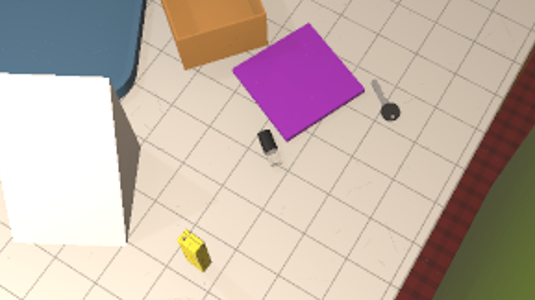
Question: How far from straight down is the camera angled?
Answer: 23°

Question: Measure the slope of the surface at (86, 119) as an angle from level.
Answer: 54°

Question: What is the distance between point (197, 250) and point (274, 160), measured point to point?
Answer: 5.4 inches

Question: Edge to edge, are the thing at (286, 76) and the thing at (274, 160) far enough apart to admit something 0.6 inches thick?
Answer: Nope

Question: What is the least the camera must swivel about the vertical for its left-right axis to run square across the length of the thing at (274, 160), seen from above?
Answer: 16°

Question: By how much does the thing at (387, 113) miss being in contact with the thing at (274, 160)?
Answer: 4.5 inches

